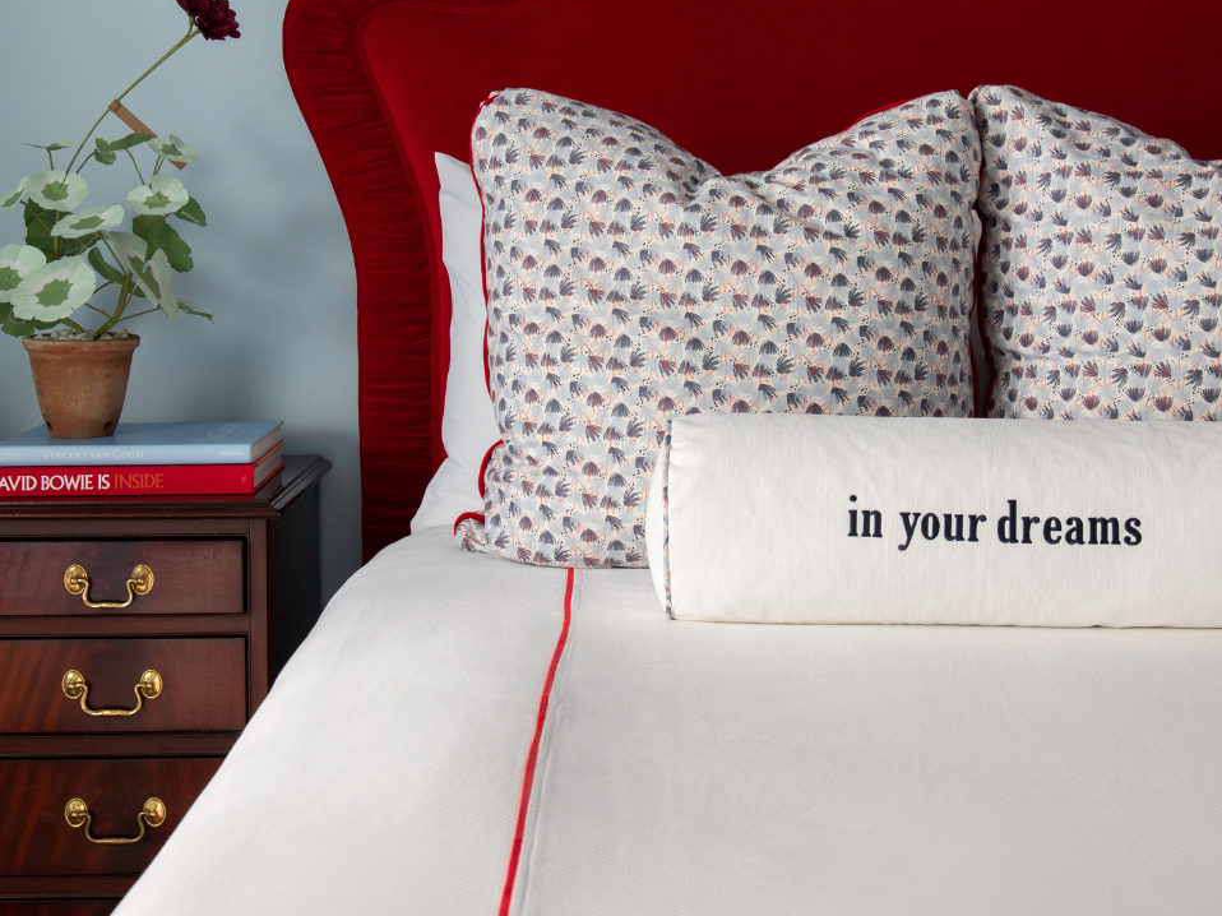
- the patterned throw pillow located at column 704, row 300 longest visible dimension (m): 0.55
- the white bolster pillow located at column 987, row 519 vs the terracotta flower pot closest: white bolster pillow
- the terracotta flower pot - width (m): 0.12
